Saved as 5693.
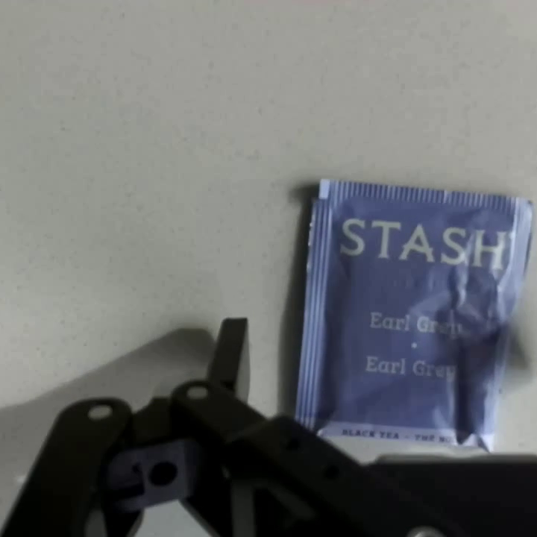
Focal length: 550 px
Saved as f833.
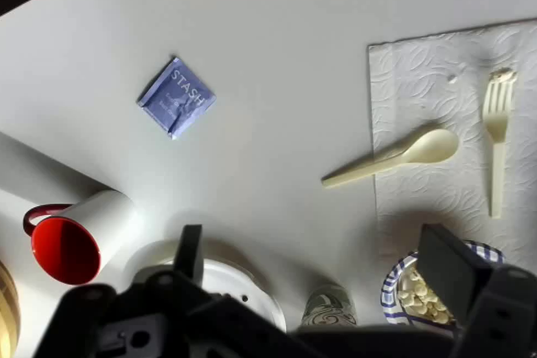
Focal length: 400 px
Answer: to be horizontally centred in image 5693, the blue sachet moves left.
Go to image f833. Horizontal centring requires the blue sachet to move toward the right.
